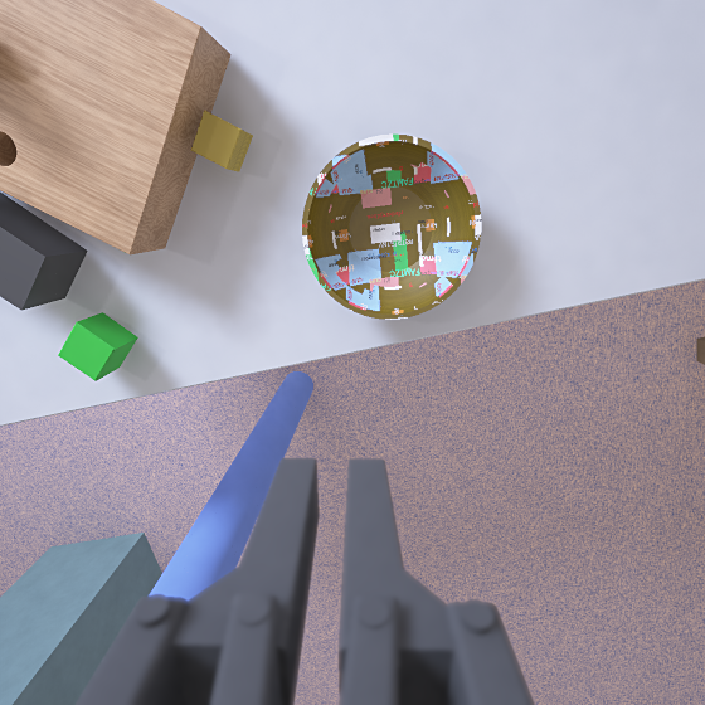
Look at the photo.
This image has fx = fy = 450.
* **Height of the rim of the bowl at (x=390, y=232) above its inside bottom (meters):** 0.038
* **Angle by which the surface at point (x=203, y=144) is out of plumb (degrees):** 90
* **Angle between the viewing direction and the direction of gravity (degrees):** 19
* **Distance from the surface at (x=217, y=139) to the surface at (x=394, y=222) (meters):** 0.157
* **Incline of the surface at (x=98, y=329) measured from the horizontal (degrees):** 89
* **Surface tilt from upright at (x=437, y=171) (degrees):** 37
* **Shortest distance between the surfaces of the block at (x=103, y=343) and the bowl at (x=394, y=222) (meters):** 0.197
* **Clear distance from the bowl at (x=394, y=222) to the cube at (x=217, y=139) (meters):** 0.070
